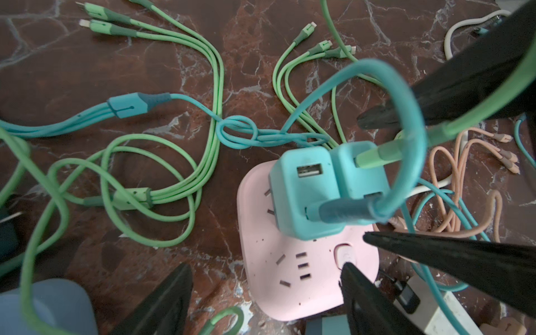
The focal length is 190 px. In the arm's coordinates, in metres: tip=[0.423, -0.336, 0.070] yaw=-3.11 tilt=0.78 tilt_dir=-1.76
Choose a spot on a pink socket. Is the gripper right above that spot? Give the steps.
Pink socket: pixel (290, 278)
Going straight down, the gripper lands at: (256, 265)
Offset right in the picture ≈ 0.022 m
Offset up in the picture ≈ -0.009 m
Picture right, in the arm's axes = (cos(yaw), sin(yaw)) = (cos(-3.11), sin(-3.11)) = (-1.000, -0.032)
Picture up, in the arm's axes = (-sin(yaw), cos(yaw)) = (0.032, -1.000)
Move = offset right * picture right + offset up * picture up = 0.022 * (-1.000, -0.032) + (-0.009) * (0.032, -1.000) = (-0.022, 0.008) m
Goal = tip + move = (0.423, -0.336) + (-0.022, 0.008) = (0.401, -0.328) m
Length of the move = sqrt((-0.022)^2 + 0.008^2) = 0.023 m
Lined up (within 0.02 m)? 0.023 >= 0.02, so no
